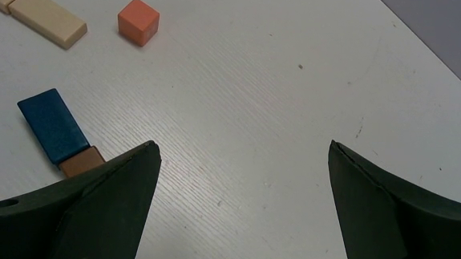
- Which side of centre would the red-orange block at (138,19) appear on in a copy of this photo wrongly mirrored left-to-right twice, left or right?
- Left
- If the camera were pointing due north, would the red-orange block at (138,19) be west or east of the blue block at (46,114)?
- East
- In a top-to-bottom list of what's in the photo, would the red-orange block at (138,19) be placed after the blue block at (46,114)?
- No
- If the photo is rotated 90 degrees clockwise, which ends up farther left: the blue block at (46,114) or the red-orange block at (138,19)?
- The blue block
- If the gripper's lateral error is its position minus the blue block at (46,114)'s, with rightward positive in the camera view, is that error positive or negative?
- Positive
